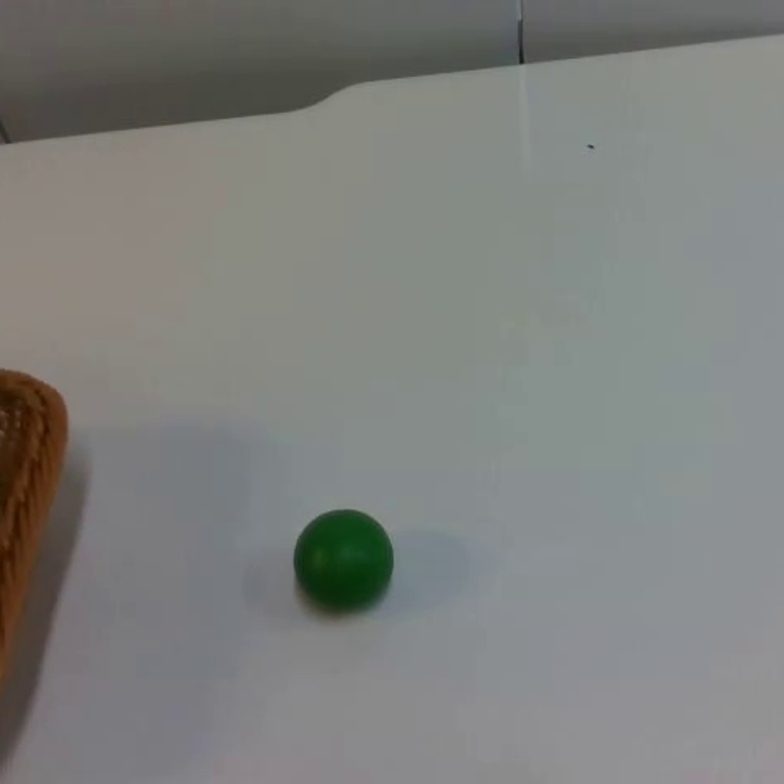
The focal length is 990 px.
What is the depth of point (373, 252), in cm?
61.3
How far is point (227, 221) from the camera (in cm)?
64.4
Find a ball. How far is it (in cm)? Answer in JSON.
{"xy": [342, 557], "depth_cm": 42.4}
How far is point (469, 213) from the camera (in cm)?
63.2
